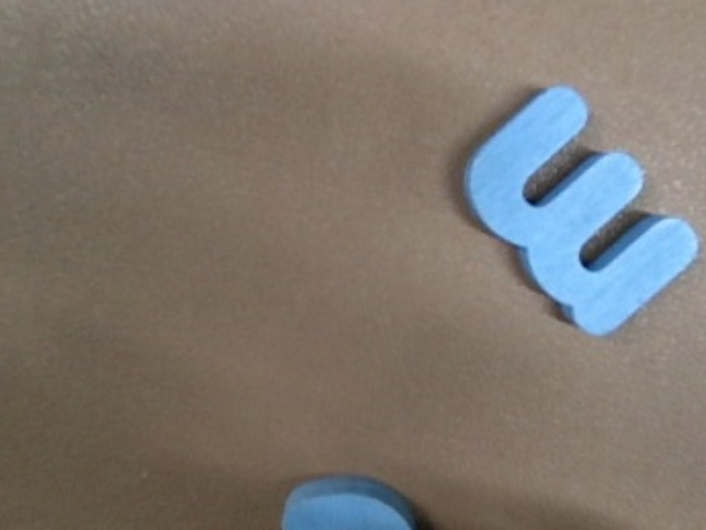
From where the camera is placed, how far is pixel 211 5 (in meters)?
0.129

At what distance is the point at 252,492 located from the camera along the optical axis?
13.9 cm

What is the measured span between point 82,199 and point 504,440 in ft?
0.268

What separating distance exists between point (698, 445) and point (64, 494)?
11.2 cm

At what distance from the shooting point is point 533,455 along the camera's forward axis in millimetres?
136

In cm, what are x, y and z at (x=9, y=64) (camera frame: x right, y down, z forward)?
(-5.5, -3.2, 13.2)

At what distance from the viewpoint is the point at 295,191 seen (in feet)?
0.434

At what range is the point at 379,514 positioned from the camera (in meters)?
0.131

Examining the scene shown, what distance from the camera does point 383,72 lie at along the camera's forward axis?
129mm

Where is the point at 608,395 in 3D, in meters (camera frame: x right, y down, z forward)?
(0.045, 0.023, 0.134)

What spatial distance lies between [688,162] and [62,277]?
106 millimetres

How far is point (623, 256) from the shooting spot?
124mm

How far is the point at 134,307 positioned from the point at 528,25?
0.080m

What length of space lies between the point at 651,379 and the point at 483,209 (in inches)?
1.70

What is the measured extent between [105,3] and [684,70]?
0.308ft

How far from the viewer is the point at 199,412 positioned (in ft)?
0.450

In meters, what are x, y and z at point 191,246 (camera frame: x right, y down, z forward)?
(-0.027, -0.003, 0.134)

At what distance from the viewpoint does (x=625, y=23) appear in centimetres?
12.7
